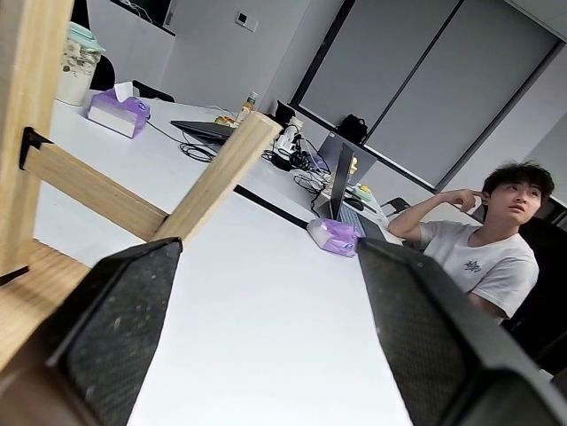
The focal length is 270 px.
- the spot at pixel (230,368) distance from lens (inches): 10.6
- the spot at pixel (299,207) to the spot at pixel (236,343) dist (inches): 20.8
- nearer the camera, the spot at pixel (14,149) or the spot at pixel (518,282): spot at pixel (14,149)
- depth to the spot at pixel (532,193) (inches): 34.1
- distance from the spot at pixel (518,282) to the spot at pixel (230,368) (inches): 37.2
